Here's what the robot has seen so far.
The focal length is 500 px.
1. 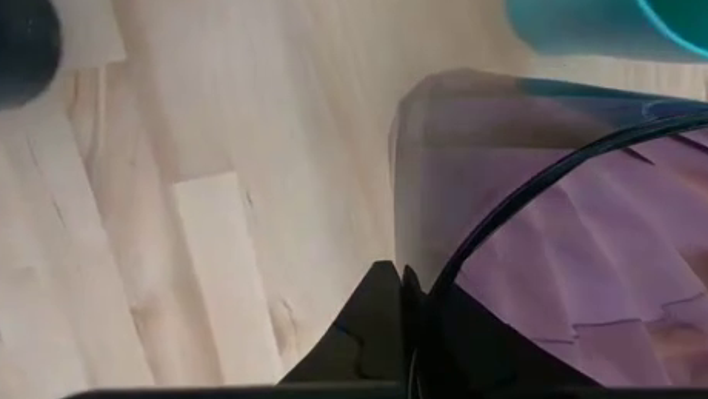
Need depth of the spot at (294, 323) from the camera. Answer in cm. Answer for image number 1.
~33.4 cm
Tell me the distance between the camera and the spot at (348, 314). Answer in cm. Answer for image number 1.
~8.0 cm
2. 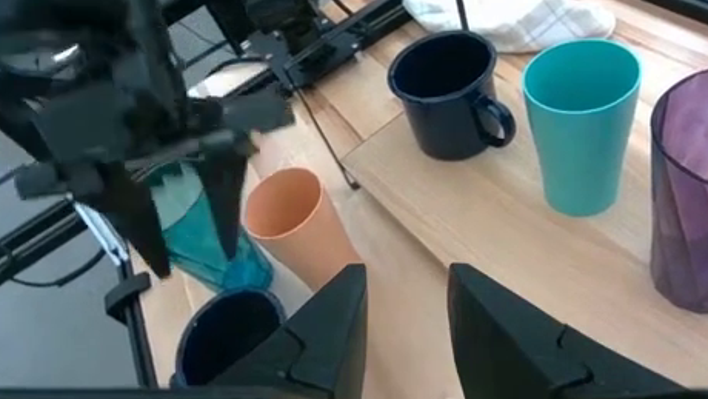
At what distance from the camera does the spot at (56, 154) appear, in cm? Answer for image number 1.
~31.3 cm
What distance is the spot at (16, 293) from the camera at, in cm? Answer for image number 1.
~33.4 cm
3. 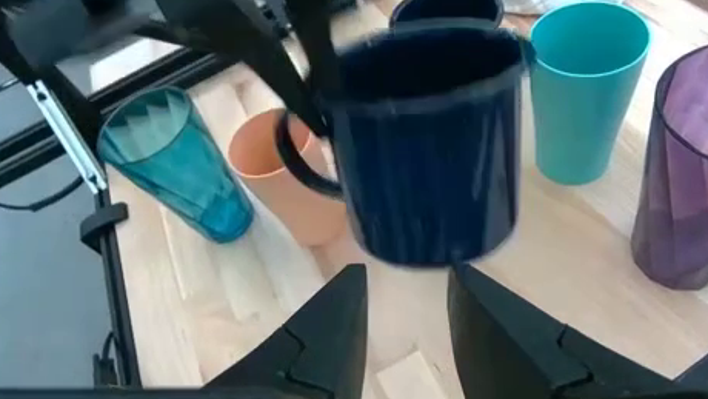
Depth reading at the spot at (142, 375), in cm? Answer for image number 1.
~34.5 cm
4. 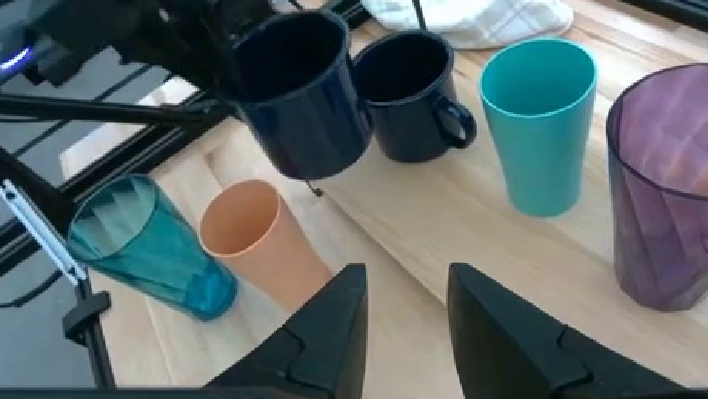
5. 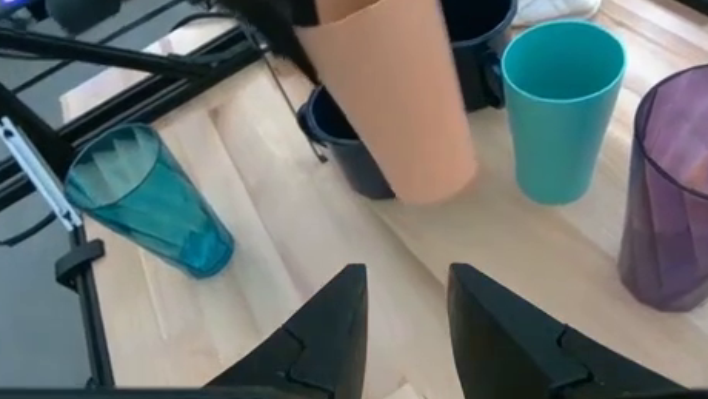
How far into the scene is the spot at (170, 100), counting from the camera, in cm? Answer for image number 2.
~29.7 cm
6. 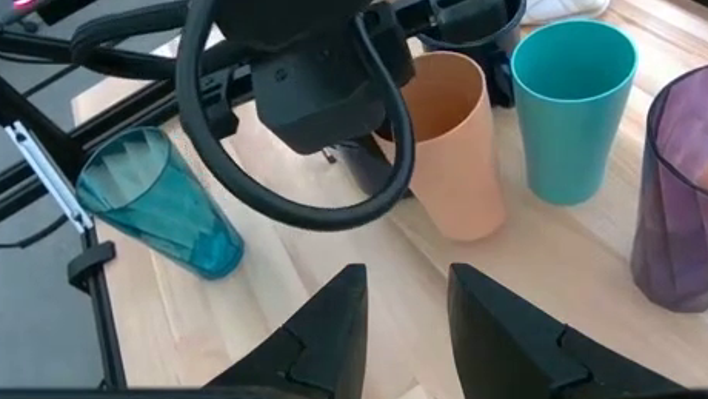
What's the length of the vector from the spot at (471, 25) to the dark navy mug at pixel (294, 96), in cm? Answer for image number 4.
~36.3 cm
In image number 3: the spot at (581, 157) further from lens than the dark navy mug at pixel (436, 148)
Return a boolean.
true
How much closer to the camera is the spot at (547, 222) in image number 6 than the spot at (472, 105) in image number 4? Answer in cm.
16.6 cm
